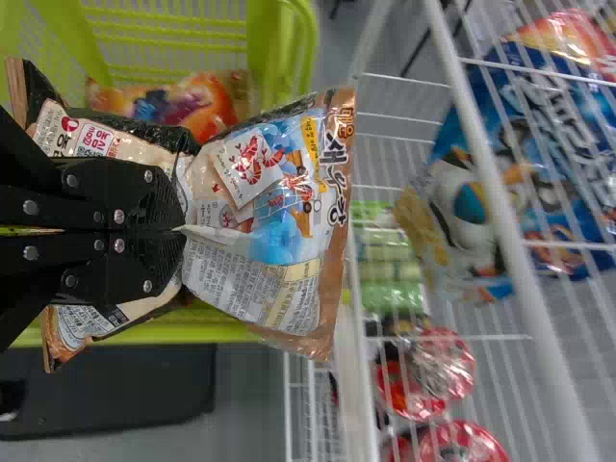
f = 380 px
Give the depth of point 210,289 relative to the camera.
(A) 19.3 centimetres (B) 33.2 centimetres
A

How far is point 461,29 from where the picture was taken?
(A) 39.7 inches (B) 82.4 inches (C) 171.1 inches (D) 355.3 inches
B

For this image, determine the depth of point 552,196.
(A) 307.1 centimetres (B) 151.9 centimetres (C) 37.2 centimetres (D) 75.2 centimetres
C

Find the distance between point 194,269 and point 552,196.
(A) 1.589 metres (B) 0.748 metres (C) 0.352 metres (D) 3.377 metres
C

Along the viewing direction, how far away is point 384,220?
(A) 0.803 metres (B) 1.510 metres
A

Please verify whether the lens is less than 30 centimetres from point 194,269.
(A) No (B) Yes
B

